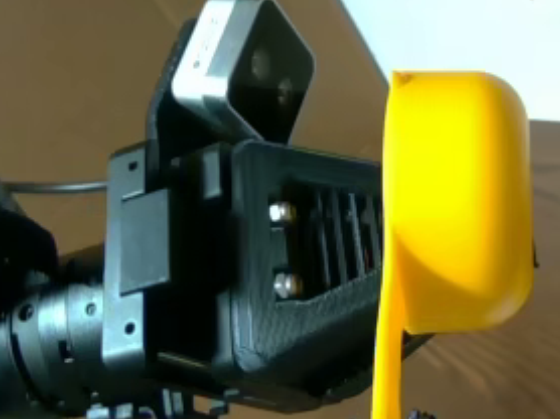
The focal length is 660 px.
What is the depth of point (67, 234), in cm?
80.4
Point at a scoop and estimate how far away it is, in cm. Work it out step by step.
Location: (456, 144)
Edge pixels: (383, 271), (530, 278)
Size in pixels = √((530 - 383)² + (278 - 271)²) = 147 px
Actual size ≈ 2.7 cm
Distance = focal length × actual size / size in pixels = 660 × 2.7 / 147 = 12.1 cm
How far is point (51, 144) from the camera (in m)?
0.784
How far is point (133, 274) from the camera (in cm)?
16.1
